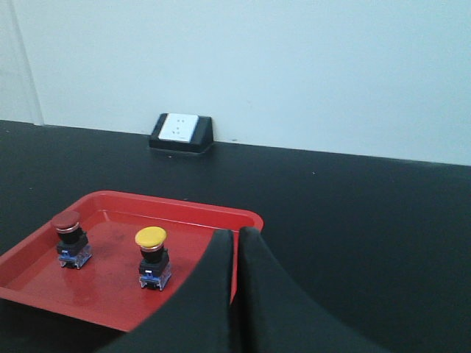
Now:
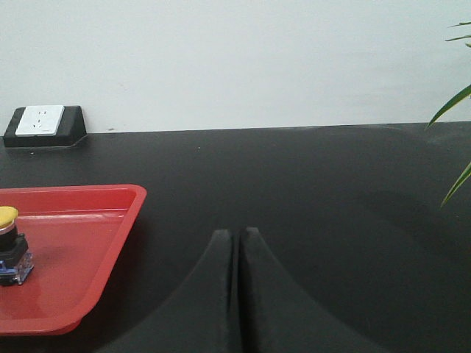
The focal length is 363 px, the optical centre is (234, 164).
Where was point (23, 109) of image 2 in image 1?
[165, 115]
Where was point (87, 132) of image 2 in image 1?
[214, 140]
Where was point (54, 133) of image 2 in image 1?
[188, 141]
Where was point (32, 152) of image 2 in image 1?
[169, 156]
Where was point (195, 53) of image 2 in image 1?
[322, 79]
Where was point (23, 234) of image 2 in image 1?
[166, 250]
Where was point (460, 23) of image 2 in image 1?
out of view
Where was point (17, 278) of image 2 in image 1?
[159, 285]
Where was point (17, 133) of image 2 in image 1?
[160, 137]
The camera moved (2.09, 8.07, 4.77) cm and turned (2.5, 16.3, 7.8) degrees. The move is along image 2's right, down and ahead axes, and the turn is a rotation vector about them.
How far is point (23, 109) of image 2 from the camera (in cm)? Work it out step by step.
In image 1: (165, 115)
Lens distortion: small
Without the rotation = (165, 115) rotated by (-2.5, -16.3, -7.8) degrees = (44, 145)
Disparity in y = 145 − 109 = 36 px
Pixels from centre = 145 − 164 = -19 px
Depth = (focal length × move down − pixels from centre × move ahead) / disparity = (363 × 8.07 − (-19) × 4.77) / 36 = (2929.41 − (-90.63)) / 36 = 3020.04 / 36 = 83.9 cm
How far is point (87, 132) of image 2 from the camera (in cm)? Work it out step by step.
In image 1: (214, 140)
Lens distortion: small
Without the rotation = (214, 140) rotated by (-2.5, -16.3, -7.8) degrees = (104, 165)
Disparity in y = 165 − 132 = 33 px
Pixels from centre = 165 − 164 = 1 px
Depth = (focal length × move down − pixels from centre × move ahead) / disparity = (363 × 8.07 − 1 × 4.77) / 33 = (2929.41 − 4.77) / 33 = 2924.64 / 33 = 88.6 cm
